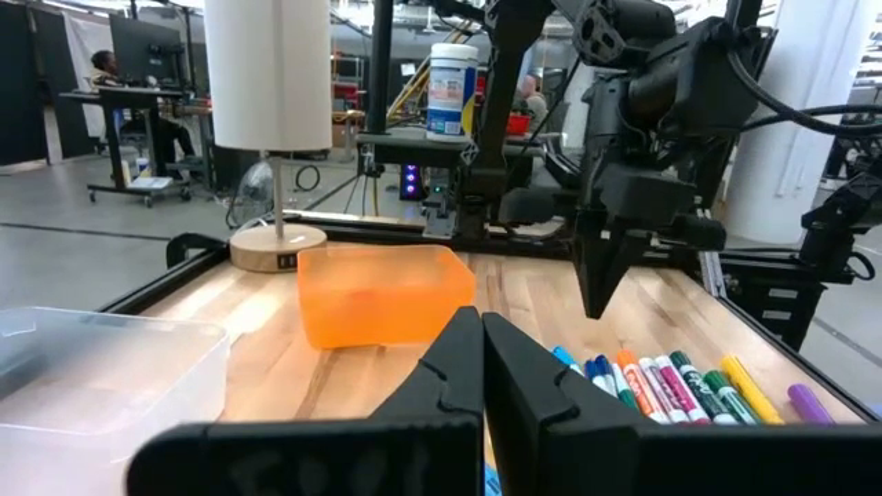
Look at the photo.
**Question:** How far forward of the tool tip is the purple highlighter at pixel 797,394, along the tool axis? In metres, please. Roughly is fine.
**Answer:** Along the tool axis, the purple highlighter at pixel 797,394 sits beyond the tool tip by 0.20 metres.

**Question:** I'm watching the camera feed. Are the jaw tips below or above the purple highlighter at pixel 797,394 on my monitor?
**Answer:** In the picture, the jaw tips are above the purple highlighter at pixel 797,394.

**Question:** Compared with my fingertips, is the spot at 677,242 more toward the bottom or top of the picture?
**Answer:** The spot at 677,242 is closer to the top edge than the fingertips.

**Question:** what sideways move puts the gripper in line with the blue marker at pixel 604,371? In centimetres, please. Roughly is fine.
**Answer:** Seen from the wrist camera, the blue marker at pixel 604,371 is offset from the fingertips by 12 centimetres to the right.

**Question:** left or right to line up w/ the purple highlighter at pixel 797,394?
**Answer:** Aligning the TCP with the purple highlighter at pixel 797,394 requires a shift to the right.

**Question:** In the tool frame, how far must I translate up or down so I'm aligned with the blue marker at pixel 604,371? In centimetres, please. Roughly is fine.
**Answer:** For the arm to point straight at the blue marker at pixel 604,371, its up/down shift in gripper coordinates is 16 centimetres down.

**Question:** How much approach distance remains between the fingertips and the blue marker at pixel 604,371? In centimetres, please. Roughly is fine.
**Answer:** Along the tool axis, the blue marker at pixel 604,371 sits beyond the tool tip by 21 centimetres.

